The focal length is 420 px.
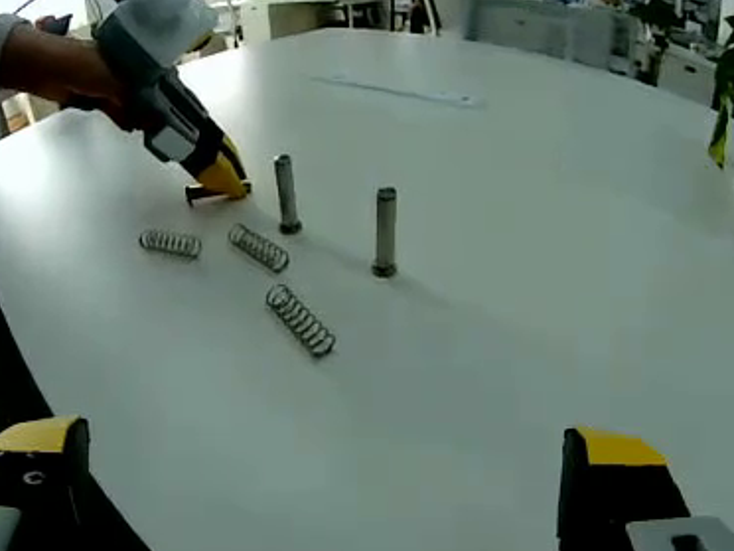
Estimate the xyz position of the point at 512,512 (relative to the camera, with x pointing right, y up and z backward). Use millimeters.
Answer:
(65, -103, -154)

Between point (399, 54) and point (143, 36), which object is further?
point (399, 54)

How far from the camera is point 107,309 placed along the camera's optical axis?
0.239m

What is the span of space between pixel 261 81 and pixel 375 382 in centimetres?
62.2

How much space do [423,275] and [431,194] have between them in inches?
4.21

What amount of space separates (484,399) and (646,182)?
347 millimetres

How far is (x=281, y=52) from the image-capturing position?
0.869 metres

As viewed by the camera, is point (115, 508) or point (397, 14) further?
point (397, 14)

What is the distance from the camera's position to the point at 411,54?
825 millimetres

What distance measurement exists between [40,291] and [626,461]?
0.353 metres

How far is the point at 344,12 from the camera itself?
327.3 cm

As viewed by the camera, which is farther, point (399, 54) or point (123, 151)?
point (399, 54)

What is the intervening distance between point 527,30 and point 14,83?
1.153m

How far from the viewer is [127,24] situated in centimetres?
20.6

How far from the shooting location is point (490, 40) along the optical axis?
1027mm

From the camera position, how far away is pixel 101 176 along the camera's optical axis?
1.273ft

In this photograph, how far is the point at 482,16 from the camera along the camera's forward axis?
3.325ft

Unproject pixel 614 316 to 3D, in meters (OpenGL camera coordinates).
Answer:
(0.162, -0.031, -0.239)

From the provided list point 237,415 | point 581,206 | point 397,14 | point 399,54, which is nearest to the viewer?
point 237,415

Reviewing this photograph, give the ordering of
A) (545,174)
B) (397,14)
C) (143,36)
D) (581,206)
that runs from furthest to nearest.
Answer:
(397,14)
(545,174)
(581,206)
(143,36)

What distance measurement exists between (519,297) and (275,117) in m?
0.394

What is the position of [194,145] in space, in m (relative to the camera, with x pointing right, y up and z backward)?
(-0.127, 0.096, -0.281)

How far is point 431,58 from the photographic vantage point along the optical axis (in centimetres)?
79.3
